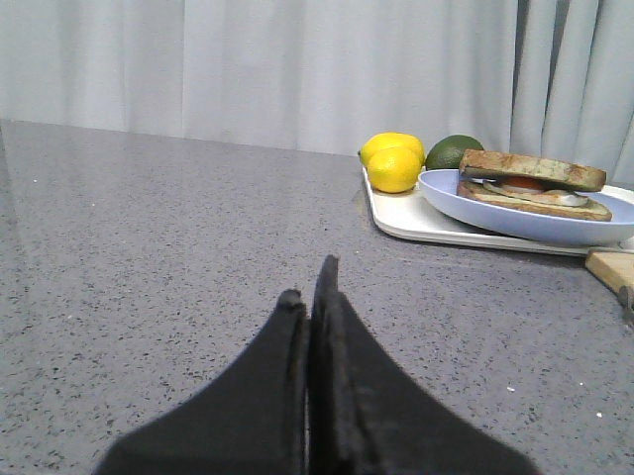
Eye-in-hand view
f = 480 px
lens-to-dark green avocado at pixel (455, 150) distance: 63cm.
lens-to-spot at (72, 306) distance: 30cm.
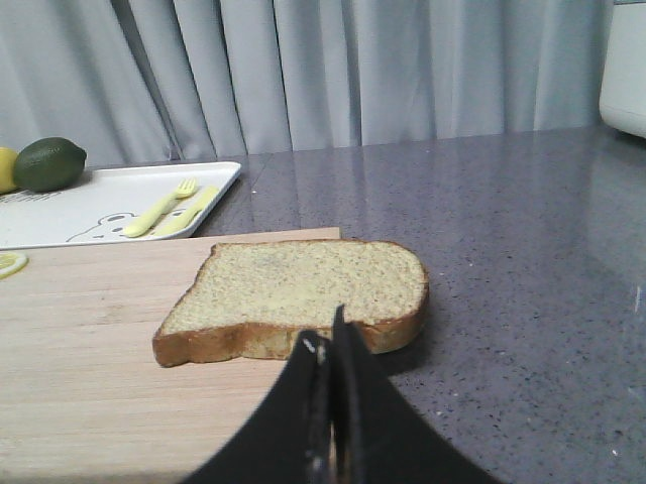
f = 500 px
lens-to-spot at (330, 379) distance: 9cm.
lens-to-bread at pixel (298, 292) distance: 28cm.
